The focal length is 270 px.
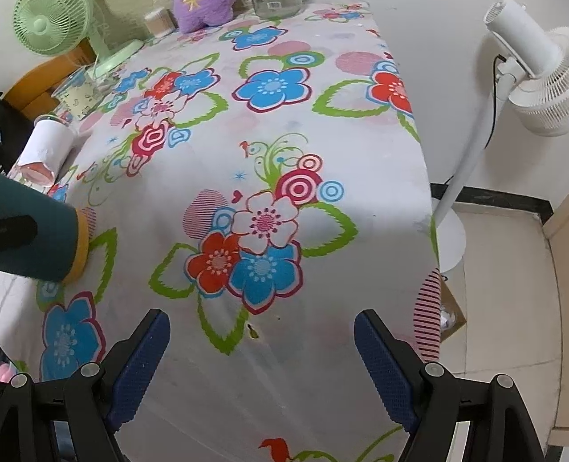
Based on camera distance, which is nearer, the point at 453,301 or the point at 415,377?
the point at 415,377

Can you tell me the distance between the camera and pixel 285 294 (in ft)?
0.46

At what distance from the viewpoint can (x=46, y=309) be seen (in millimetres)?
161

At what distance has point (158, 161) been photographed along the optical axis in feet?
0.71

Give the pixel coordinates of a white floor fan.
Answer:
(543, 79)

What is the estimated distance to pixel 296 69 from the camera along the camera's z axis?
0.26 metres

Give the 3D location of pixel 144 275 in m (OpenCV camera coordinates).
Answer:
(-0.092, 0.029, 0.161)

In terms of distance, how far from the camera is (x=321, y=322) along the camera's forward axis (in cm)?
12.9

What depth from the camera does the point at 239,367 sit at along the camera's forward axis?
0.12 m

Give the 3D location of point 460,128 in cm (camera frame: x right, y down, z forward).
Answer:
(51.4, -29.6, 63.5)

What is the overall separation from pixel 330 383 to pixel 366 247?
0.07 meters

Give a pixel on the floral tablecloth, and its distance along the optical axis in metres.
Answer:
(263, 150), 0.196 metres

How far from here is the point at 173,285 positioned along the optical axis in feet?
0.51

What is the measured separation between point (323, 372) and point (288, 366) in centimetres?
1.7

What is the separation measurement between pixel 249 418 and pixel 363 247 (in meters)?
0.11

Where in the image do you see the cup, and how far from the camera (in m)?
[59,239], 0.139 m

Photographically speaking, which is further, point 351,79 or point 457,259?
point 457,259

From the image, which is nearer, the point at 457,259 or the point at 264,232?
the point at 264,232

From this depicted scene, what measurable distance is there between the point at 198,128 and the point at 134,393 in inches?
8.61

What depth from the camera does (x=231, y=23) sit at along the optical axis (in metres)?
0.41
